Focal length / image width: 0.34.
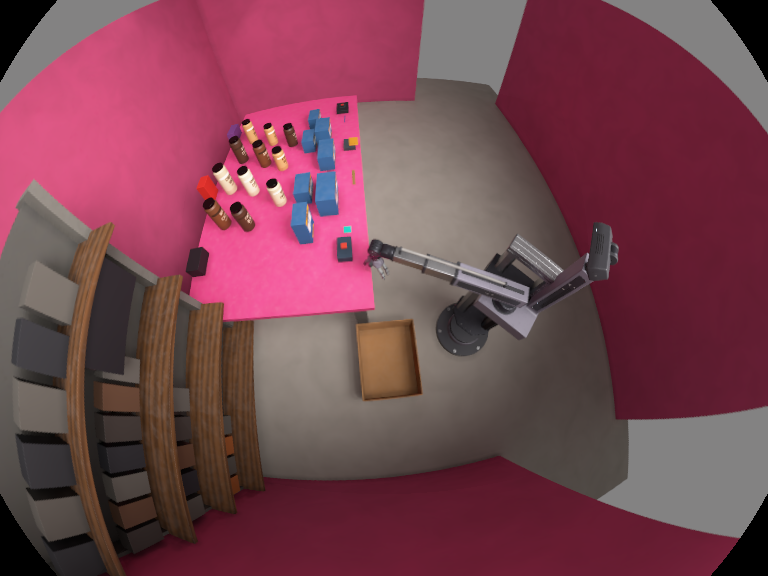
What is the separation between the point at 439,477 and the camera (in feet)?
5.31

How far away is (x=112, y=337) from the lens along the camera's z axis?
1.883 ft

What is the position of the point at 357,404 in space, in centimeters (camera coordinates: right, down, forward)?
(-21.7, 95.3, 199.6)

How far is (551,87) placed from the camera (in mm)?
2200

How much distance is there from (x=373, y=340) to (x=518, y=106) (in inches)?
159.48

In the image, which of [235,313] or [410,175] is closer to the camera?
[235,313]

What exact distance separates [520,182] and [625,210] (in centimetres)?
146.7

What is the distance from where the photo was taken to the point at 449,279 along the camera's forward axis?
1275mm

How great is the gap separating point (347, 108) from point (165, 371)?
8.515 feet

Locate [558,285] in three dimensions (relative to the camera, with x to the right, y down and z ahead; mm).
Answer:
(813, -12, 1038)

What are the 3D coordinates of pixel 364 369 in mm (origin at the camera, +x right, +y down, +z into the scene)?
(-161, 673, 2095)

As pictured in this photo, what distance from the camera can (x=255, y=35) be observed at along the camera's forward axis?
205.0cm

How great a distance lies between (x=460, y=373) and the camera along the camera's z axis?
2093 mm

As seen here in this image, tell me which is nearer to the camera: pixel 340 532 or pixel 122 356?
pixel 122 356

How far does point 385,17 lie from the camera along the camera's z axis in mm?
2143

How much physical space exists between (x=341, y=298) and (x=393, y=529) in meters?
1.34

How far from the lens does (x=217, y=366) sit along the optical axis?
1.30m

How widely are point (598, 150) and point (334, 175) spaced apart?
107.63 inches

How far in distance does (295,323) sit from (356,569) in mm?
1937

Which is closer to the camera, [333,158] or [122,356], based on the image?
[122,356]

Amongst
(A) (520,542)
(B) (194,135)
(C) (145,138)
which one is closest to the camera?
(A) (520,542)

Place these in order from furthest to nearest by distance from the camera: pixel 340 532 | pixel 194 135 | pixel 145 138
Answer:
pixel 194 135
pixel 145 138
pixel 340 532

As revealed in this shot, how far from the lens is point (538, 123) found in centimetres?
273.6
